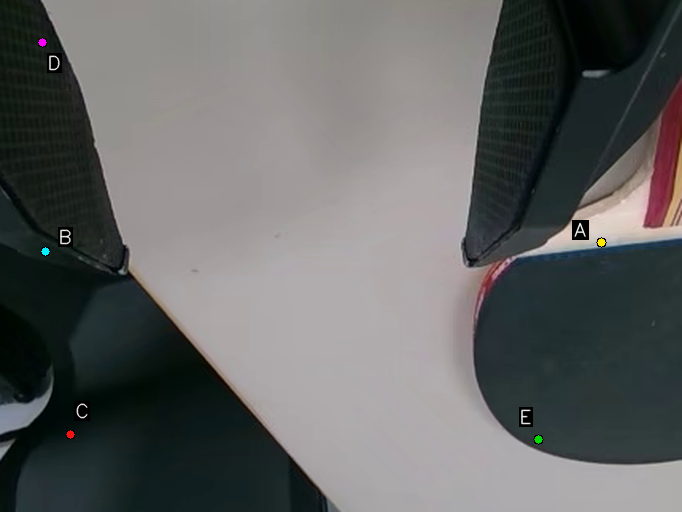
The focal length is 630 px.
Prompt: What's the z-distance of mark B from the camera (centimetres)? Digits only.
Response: 8.5

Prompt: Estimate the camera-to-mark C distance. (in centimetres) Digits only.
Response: 80.0

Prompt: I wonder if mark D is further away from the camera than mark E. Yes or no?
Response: no

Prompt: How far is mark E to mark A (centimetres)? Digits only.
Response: 13.8

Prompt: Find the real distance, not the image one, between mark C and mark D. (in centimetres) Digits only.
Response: 82.4

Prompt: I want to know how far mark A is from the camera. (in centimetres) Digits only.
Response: 24.1

